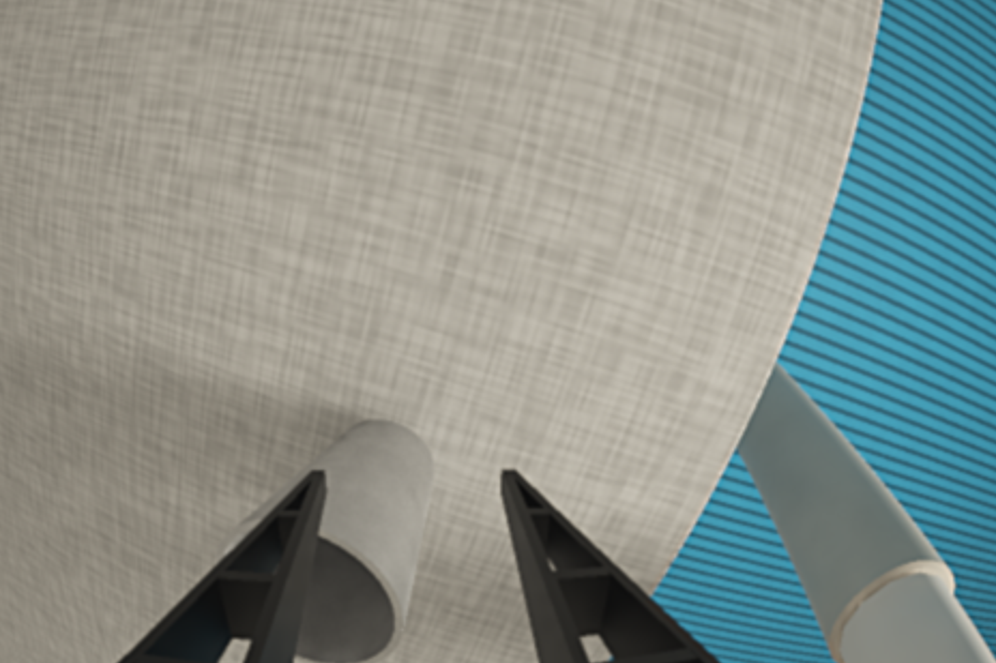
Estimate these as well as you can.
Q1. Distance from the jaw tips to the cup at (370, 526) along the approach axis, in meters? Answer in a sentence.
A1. The cup at (370, 526) lies ahead of the gripper tips, along the gripper axis, by 0.037 meters.

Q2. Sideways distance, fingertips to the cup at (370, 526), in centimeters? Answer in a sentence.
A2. To line the gripper up with the cup at (370, 526), it needs to move 1.6 centimeters left.

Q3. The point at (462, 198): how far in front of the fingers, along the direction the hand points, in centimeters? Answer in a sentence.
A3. Looking down the gripper's axis, the fingertips are behind the point at (462, 198) by 11.7 centimeters.

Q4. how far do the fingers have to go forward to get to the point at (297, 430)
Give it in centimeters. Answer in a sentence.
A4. Along the tool axis, the point at (297, 430) sits beyond the tool tip by 14.4 centimeters.

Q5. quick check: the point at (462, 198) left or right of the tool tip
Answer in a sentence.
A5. The point at (462, 198) lies to the gripper's right.

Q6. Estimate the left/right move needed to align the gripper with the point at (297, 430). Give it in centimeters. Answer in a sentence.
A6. Seen from the wrist camera, the point at (297, 430) is offset from the fingertips by 6.2 centimeters left.

